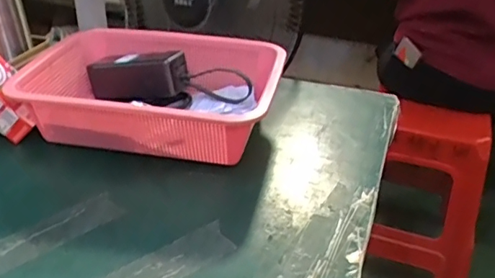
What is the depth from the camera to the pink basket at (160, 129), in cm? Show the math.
Edge pixels: (10, 77), (268, 107)
Physical size across the line of sight ≈ 32.9 cm
Size in pixels = √((268 - 10)² + (107 - 77)²) = 260 px
Focal length ≈ 500 px
Distance = focal length × physical size / size in pixels = 500 × 32.9 / 260 = 63.3 cm
